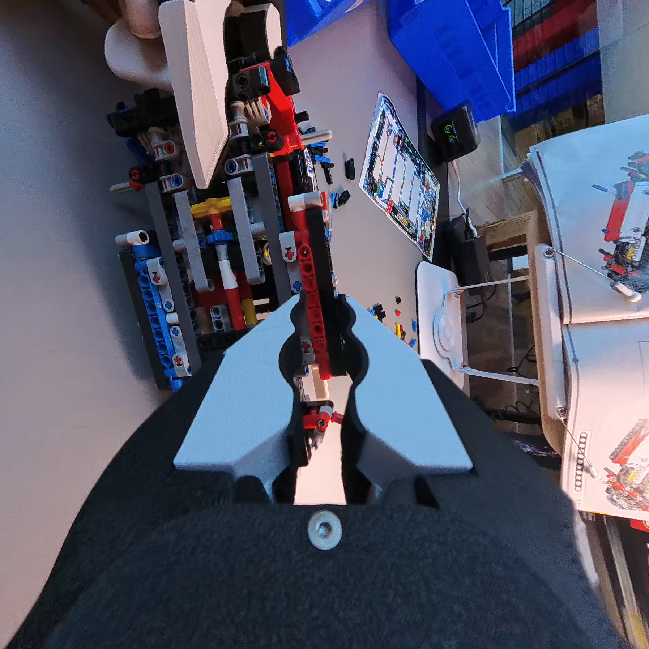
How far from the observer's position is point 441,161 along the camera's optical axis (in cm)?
54.7

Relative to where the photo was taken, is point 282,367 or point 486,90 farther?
point 486,90

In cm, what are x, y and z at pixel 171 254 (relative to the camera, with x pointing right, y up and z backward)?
(-8.4, 3.8, -16.0)

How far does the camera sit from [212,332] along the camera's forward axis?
0.559 ft

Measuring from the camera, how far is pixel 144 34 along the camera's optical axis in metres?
0.124

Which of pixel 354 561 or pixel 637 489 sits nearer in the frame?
pixel 354 561

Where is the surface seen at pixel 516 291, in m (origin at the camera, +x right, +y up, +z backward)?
(2.344, 0.406, -3.550)

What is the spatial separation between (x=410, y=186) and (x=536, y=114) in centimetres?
498.6

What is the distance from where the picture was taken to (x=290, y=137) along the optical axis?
150 mm

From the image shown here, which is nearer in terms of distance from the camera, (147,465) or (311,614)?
(311,614)

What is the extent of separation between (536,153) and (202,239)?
1.419 ft

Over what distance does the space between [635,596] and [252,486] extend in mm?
577

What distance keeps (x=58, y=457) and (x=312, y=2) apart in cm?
37.5

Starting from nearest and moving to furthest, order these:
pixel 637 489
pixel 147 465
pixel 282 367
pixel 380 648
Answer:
pixel 380 648 < pixel 147 465 < pixel 282 367 < pixel 637 489

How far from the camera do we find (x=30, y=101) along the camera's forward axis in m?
0.159

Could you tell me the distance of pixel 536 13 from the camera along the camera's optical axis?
357.6cm

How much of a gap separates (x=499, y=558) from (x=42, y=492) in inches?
8.29

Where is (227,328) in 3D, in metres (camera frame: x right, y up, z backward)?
(-0.055, -0.002, -0.167)

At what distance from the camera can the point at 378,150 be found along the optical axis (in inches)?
15.42

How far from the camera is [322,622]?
4.0cm

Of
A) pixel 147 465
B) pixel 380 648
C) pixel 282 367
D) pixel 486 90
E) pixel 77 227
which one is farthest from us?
pixel 486 90

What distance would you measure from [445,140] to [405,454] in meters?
0.612

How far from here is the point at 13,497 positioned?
5.71 inches
